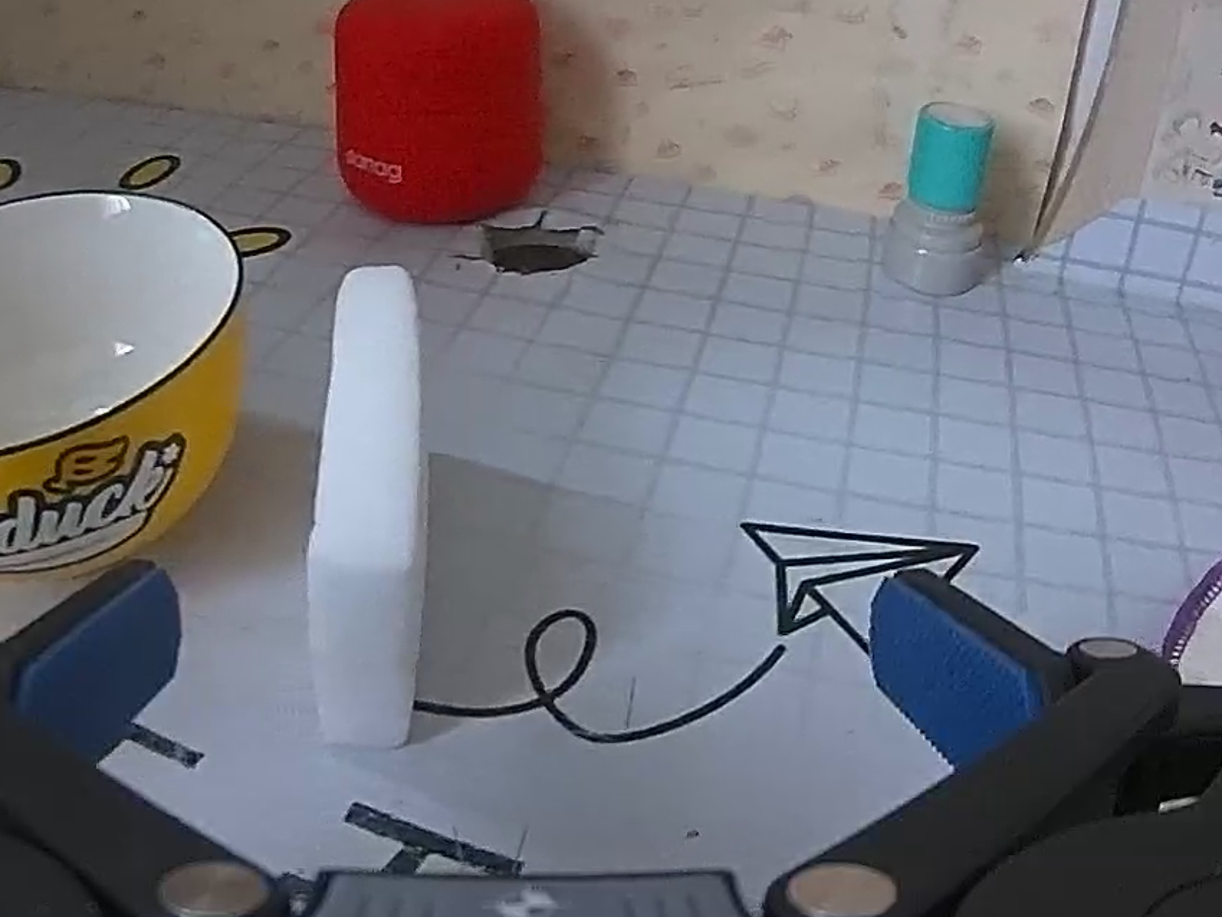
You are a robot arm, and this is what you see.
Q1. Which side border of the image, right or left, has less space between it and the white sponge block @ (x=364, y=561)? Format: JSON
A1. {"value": "left"}

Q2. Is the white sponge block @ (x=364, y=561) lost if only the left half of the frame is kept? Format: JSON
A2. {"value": "no"}

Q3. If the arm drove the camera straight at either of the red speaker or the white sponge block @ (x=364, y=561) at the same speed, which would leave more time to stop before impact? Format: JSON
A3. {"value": "the red speaker"}

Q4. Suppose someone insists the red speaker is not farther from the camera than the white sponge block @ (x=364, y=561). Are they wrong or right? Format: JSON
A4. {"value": "wrong"}

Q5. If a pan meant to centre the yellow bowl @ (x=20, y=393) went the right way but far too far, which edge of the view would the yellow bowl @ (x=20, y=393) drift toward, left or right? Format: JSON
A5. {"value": "right"}

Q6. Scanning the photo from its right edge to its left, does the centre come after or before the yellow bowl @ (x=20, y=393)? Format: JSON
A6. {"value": "before"}

